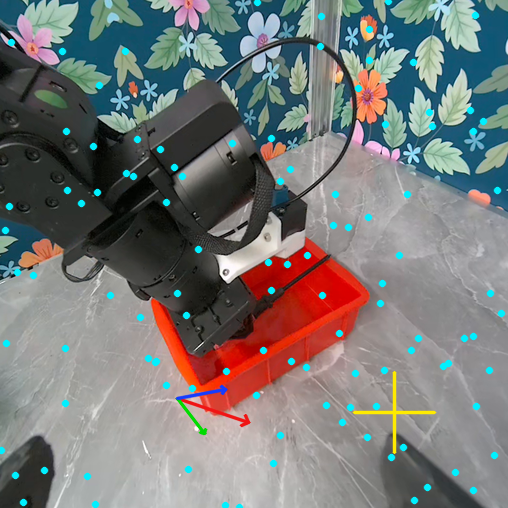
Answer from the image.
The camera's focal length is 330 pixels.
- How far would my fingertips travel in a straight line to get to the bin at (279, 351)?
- ~22.0 centimeters
